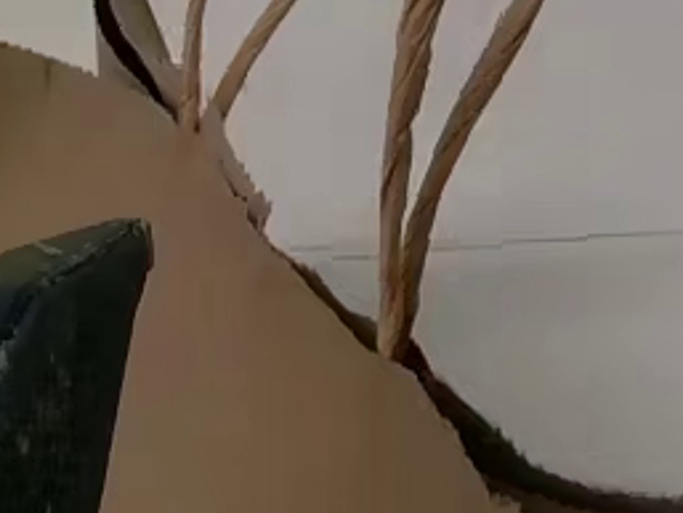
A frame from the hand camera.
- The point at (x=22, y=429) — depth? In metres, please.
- 0.074 m
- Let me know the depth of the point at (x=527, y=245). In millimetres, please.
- 318 mm
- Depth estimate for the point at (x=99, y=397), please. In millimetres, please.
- 90 mm
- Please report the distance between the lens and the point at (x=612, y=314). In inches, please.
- 11.6 in
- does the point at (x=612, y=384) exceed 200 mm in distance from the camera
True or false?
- true
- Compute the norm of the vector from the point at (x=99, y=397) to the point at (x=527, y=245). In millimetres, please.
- 241 mm
